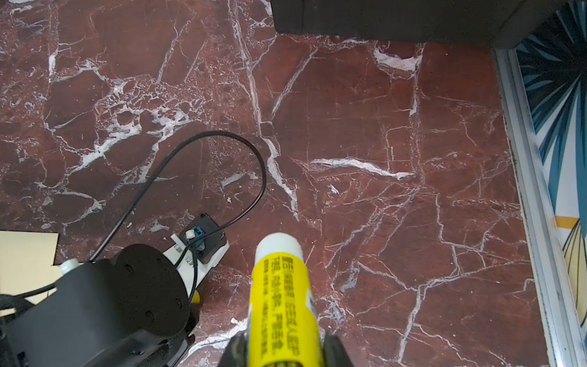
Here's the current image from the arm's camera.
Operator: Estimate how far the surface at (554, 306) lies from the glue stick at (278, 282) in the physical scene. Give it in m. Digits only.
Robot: 0.45
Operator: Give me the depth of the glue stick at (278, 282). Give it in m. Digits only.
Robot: 0.10
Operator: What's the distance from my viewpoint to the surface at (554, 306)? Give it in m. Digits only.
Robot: 0.38
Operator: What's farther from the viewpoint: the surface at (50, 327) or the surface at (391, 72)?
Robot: surface at (391, 72)
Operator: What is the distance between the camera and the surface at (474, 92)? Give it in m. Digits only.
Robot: 0.40
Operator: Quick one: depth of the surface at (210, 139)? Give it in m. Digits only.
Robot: 0.40
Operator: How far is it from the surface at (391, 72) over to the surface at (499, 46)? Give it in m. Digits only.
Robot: 0.14
